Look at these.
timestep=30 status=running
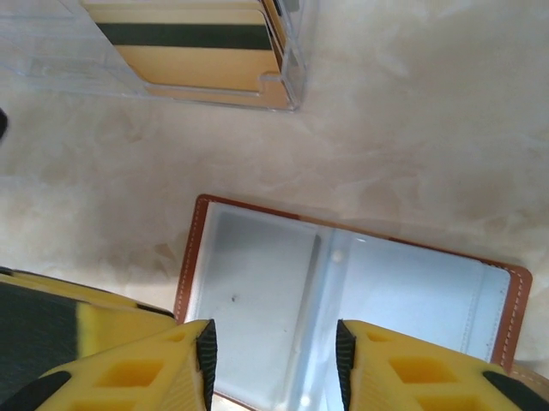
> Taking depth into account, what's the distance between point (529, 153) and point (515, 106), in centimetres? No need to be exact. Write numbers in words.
two centimetres
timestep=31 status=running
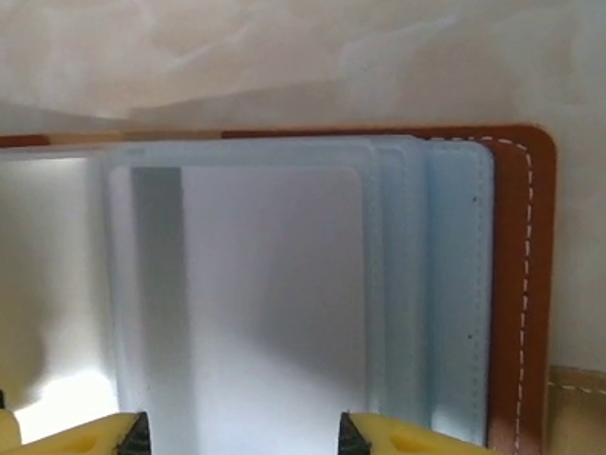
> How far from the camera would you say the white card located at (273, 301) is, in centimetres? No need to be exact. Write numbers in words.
eleven centimetres
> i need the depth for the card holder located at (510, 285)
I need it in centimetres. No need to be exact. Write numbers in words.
ten centimetres
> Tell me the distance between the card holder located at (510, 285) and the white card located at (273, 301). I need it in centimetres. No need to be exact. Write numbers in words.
four centimetres
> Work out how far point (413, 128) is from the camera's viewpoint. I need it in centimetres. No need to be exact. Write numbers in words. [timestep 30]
sixteen centimetres
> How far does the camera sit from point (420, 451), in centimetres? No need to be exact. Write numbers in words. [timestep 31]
eight centimetres
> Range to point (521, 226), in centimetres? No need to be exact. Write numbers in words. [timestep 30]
fourteen centimetres
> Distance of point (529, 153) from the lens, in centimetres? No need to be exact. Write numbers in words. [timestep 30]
fourteen centimetres
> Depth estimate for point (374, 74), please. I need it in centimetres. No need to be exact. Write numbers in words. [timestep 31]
eleven centimetres
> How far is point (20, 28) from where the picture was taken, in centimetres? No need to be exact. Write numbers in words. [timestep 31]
thirteen centimetres
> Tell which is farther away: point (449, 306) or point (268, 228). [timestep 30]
point (268, 228)
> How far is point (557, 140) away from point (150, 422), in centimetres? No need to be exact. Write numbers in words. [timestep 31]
ten centimetres
